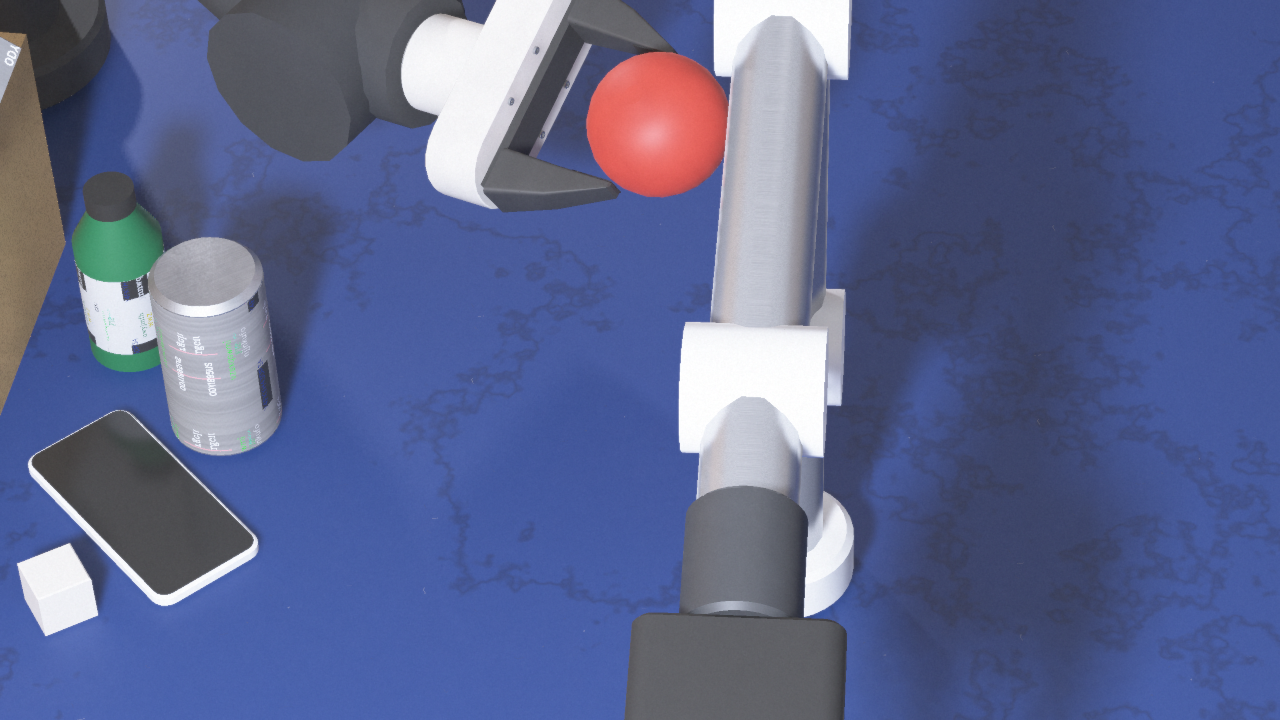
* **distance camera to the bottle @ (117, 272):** 2.22 m.
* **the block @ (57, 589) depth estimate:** 2.11 m.
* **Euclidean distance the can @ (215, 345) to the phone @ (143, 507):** 0.11 m.
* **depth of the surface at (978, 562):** 2.15 m.
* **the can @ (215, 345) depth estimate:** 2.15 m.
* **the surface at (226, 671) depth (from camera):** 2.10 m.
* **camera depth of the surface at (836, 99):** 2.43 m.
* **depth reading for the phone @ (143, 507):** 2.18 m.
